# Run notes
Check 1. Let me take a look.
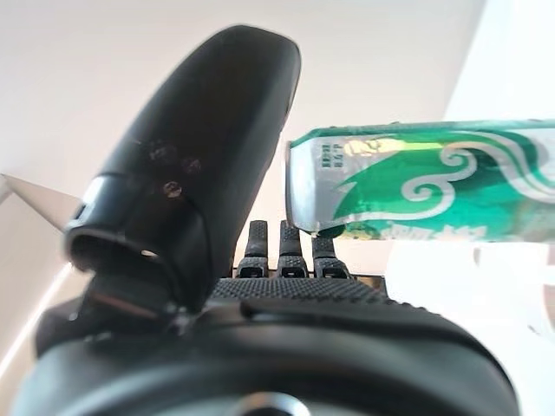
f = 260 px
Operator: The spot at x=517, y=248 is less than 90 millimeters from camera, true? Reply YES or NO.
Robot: NO
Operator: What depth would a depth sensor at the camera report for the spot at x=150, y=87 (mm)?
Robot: 335 millimeters
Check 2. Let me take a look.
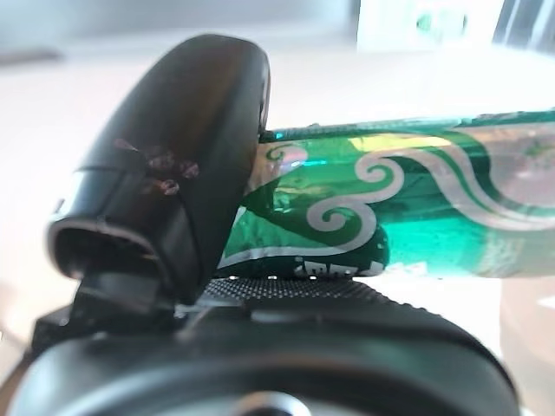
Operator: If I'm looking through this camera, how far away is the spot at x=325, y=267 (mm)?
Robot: 80 millimeters
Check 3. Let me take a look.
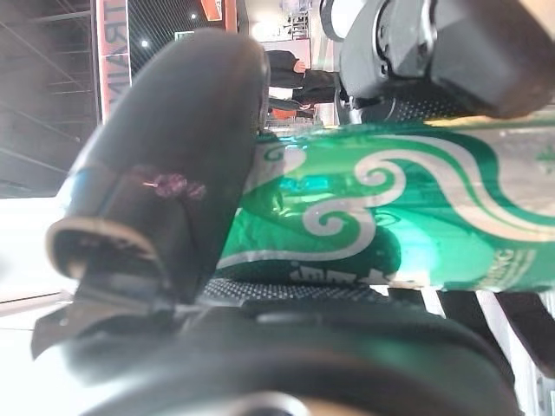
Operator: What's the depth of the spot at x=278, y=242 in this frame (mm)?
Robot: 68 millimeters
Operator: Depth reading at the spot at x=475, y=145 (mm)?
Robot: 64 millimeters
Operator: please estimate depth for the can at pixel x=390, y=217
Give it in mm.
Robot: 65 millimeters
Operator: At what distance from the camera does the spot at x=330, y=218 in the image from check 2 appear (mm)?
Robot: 76 millimeters
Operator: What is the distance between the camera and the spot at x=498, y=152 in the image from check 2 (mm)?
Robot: 73 millimeters
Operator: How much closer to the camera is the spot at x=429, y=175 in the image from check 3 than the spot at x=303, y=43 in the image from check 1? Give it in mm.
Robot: 205 millimeters
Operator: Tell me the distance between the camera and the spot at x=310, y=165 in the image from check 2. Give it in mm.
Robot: 74 millimeters
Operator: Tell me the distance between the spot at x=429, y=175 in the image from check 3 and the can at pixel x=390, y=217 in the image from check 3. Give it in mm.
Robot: 14 millimeters
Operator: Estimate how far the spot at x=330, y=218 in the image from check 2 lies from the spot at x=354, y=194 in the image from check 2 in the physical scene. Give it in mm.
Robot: 10 millimeters
